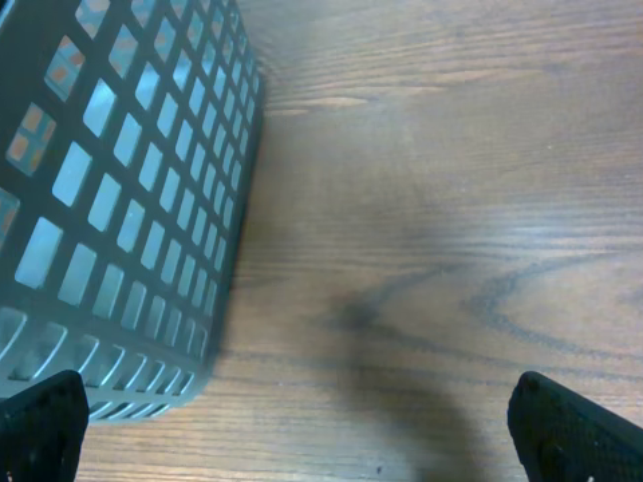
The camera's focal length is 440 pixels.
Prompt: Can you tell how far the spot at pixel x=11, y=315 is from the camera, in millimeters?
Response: 144 mm.

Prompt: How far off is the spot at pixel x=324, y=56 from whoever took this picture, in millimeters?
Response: 467 mm.

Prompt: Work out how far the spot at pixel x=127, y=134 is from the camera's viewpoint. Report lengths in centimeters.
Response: 20.6 cm.

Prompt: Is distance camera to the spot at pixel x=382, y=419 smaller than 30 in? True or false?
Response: True.

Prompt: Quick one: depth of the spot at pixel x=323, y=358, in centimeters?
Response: 32.9 cm.

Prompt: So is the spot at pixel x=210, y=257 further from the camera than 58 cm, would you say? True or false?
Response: False.

